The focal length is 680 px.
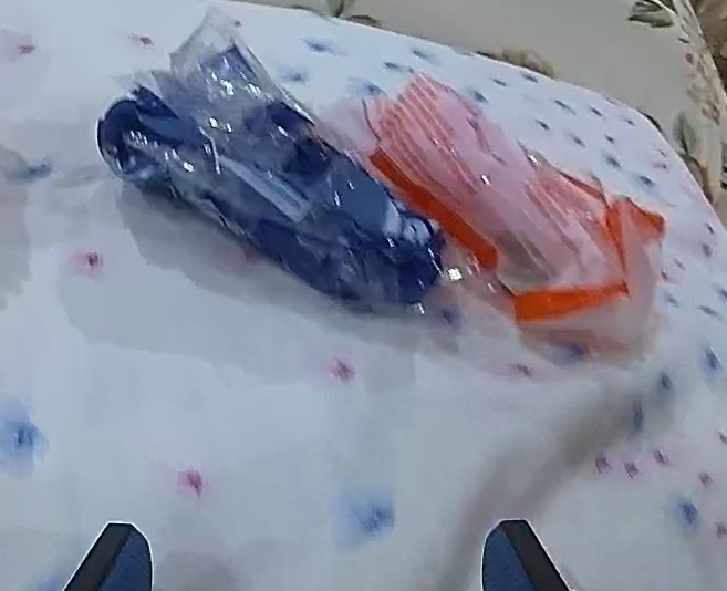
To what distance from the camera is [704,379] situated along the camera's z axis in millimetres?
218

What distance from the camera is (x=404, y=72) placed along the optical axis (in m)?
0.303

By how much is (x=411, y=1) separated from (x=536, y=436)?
748mm

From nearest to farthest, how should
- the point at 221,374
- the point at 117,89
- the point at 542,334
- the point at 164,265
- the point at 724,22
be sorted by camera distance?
the point at 221,374
the point at 164,265
the point at 542,334
the point at 117,89
the point at 724,22

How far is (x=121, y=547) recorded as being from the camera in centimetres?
10.0

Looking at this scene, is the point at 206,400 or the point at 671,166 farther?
the point at 671,166

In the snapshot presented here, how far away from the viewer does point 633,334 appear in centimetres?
20.2

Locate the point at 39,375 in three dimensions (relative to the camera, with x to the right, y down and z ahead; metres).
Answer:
(-0.076, 0.018, 0.146)

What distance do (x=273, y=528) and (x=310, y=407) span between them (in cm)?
3.5

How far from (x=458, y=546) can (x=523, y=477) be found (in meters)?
0.029

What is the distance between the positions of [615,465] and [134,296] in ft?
0.459

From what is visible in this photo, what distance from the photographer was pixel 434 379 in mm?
183

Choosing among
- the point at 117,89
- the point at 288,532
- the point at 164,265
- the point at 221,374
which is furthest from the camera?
the point at 117,89

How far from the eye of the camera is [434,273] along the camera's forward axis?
0.187m

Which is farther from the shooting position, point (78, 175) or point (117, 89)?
point (117, 89)

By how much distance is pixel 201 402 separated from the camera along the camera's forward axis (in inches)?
6.12

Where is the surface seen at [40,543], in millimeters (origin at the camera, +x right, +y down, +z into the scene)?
(-64, 49, 119)

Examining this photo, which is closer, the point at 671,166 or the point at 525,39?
the point at 671,166

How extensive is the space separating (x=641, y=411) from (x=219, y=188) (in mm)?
138

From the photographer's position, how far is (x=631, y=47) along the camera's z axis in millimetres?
760

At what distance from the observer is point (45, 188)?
191 millimetres

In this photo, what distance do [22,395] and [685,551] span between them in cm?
17.6

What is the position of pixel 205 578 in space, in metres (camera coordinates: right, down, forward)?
(-0.031, 0.056, 0.125)
